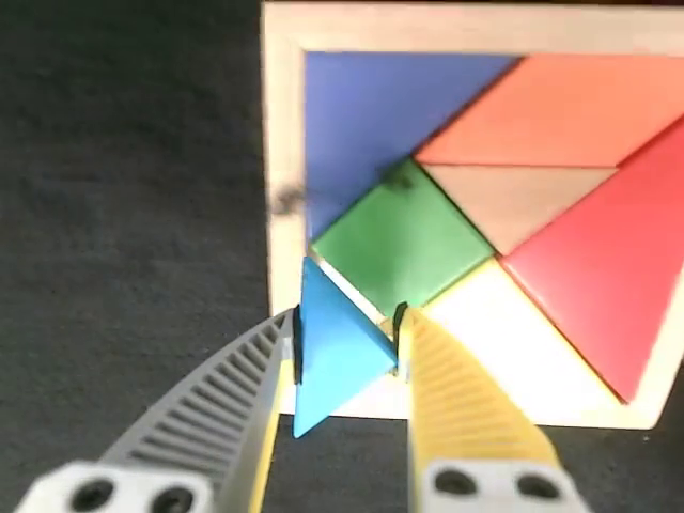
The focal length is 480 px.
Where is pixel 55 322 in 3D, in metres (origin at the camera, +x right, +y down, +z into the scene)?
(-0.086, 0.023, 0.153)

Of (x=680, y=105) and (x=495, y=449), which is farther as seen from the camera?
(x=680, y=105)

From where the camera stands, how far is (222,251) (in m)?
0.140

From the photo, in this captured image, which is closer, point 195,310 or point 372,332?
point 372,332

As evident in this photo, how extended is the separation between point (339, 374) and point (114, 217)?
76 millimetres

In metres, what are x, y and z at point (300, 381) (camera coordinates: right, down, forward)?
(-0.007, 0.032, 0.119)

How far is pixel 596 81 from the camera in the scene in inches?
4.46

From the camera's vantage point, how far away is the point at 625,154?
12.0 centimetres

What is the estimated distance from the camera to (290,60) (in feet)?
0.375

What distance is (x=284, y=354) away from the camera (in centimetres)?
11.1

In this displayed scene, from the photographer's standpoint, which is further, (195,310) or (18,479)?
(18,479)

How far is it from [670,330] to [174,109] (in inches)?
5.93

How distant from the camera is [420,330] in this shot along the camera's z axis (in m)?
0.116

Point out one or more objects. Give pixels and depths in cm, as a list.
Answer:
- green square [401,245]: 13.0 cm
- light blue triangle [332,358]: 11.7 cm

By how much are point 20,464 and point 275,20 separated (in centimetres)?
18.2

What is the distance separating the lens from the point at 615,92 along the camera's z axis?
11.4 cm

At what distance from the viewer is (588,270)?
0.434 feet

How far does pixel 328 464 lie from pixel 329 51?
137 millimetres
